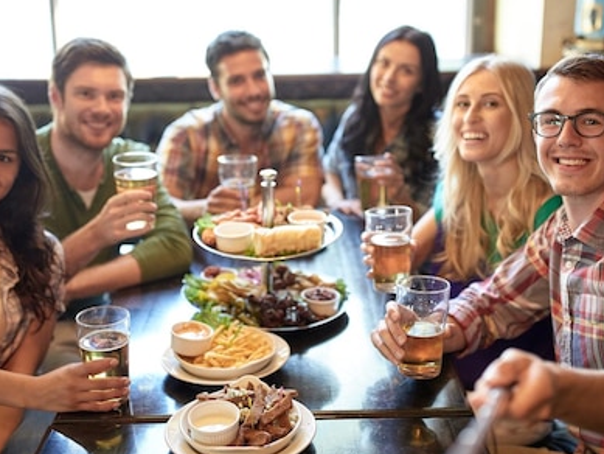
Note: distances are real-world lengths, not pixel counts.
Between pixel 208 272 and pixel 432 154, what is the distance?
121 cm

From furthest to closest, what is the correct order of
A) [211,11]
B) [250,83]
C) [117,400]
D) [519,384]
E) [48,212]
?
[211,11]
[250,83]
[48,212]
[117,400]
[519,384]

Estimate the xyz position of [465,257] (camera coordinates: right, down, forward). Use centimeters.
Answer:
(44, 8, 249)

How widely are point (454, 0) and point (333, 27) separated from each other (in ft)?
2.10

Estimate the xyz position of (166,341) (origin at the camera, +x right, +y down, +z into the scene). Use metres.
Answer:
(-0.30, 0.26, 2.07)

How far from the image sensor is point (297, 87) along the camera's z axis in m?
4.11

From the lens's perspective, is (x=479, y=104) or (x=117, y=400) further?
(x=479, y=104)

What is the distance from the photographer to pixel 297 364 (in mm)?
1950

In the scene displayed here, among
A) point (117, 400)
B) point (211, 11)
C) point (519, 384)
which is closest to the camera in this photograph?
point (519, 384)

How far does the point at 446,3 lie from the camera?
15.3ft

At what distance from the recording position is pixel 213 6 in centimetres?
458

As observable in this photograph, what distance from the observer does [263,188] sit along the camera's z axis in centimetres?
223

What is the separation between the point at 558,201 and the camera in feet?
7.60

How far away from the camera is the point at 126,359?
184 centimetres

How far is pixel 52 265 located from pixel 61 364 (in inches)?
13.9

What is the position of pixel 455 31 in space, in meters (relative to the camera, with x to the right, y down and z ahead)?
(0.80, -1.01, 4.71)

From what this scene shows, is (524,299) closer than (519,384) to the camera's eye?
No

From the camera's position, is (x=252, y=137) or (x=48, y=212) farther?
(x=252, y=137)

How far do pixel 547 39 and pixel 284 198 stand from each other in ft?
5.26

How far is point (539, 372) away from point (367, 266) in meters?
1.49

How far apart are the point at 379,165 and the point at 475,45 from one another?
2140mm

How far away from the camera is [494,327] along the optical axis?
2072mm

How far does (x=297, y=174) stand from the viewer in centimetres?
338
